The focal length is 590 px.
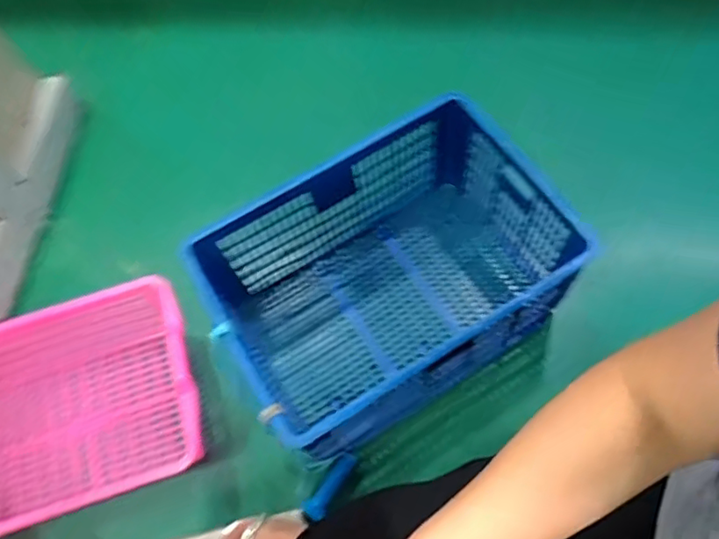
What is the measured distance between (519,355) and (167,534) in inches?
29.01

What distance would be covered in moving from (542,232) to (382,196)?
326 millimetres

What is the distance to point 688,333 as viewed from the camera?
340 millimetres

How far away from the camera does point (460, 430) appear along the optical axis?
1.142m

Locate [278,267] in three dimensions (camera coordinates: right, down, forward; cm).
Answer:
(-16.1, -0.5, 119.8)

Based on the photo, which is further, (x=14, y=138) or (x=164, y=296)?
(x=14, y=138)

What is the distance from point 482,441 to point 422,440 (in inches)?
4.82

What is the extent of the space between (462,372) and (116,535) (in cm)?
67.9

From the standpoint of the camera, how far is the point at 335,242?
4.032 feet

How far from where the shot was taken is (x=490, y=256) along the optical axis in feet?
3.958

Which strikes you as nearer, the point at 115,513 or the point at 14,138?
the point at 115,513

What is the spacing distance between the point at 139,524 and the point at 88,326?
37.7cm

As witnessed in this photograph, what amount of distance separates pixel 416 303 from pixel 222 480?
49.8 cm

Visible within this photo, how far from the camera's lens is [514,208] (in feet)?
3.555

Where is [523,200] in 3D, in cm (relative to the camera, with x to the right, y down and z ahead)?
(29.4, -12.3, 104.7)

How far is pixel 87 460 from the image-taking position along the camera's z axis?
113.6cm

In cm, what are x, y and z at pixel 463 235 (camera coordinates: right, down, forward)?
(21.7, -7.0, 122.0)

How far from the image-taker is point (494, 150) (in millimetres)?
1009

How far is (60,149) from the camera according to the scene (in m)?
1.353

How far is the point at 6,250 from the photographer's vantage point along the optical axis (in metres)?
1.240
